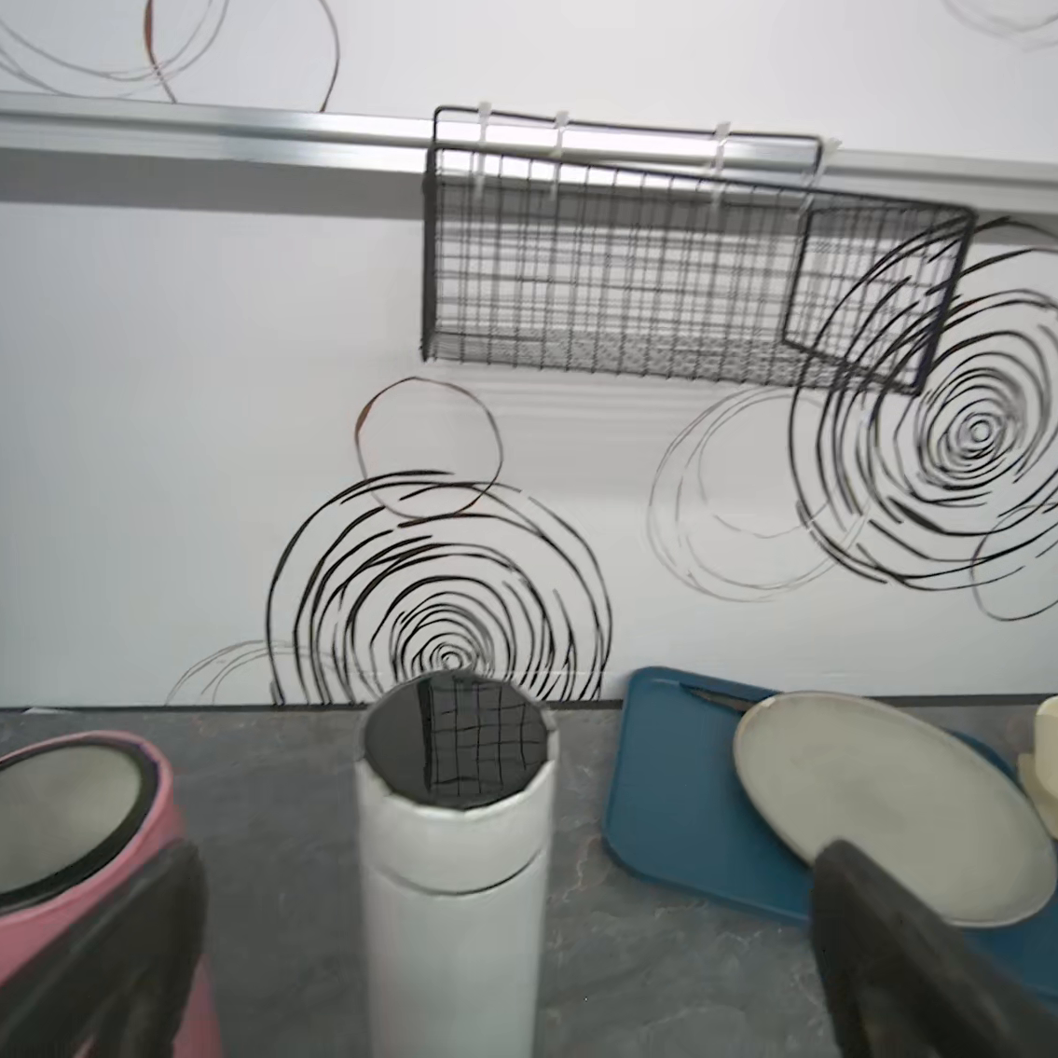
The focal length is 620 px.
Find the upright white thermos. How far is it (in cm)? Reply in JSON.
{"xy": [452, 916], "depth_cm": 16.0}
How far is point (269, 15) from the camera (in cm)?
40.4
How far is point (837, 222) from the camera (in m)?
0.47
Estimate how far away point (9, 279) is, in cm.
45.6
